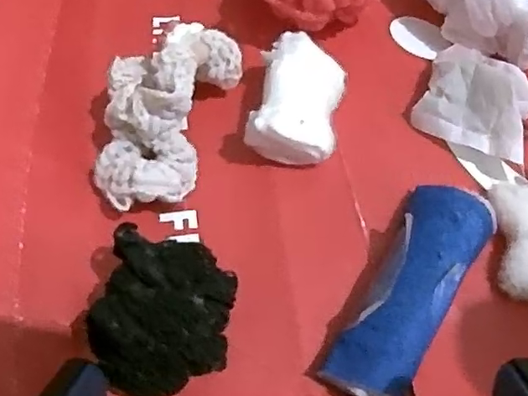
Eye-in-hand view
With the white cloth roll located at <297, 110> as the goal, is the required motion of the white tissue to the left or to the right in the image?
Left.

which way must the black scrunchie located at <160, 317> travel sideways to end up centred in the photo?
Right.

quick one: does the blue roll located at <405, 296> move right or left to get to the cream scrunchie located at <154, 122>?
Left.

